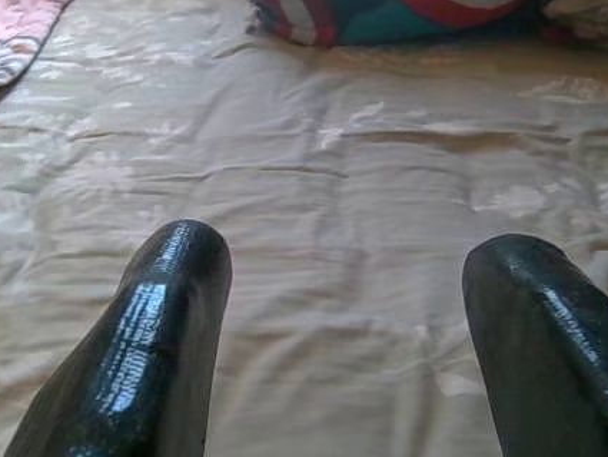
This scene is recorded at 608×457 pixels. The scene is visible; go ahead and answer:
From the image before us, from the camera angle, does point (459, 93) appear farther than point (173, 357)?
Yes

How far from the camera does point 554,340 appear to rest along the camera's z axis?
0.233 feet

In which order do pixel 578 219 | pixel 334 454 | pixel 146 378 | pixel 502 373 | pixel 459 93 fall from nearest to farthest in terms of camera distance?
pixel 146 378
pixel 502 373
pixel 334 454
pixel 578 219
pixel 459 93

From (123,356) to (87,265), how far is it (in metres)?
0.431

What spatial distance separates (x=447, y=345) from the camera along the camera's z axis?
411mm

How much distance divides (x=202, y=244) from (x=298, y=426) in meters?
0.286

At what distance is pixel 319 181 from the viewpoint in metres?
0.591

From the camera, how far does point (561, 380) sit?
6.9cm

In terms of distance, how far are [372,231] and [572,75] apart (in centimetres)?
51.9

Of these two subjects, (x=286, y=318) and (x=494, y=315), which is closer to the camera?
(x=494, y=315)

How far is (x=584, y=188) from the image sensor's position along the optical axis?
613mm

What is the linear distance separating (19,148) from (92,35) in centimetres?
33.9

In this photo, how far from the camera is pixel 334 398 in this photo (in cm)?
37.0

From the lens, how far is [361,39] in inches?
34.19

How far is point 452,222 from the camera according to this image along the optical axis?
21.54 inches

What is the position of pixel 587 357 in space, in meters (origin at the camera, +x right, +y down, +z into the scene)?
(0.032, 0.015, 0.066)

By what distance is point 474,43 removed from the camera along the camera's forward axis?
0.924 metres

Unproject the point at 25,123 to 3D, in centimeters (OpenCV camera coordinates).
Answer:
(-31.6, -11.8, 64.7)

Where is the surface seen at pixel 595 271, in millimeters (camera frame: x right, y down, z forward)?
(251, 37, 491)

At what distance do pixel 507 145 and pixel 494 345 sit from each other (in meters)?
0.625

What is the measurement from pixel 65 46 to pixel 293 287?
588 mm

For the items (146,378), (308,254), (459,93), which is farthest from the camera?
(459,93)

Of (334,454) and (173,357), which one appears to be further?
(334,454)
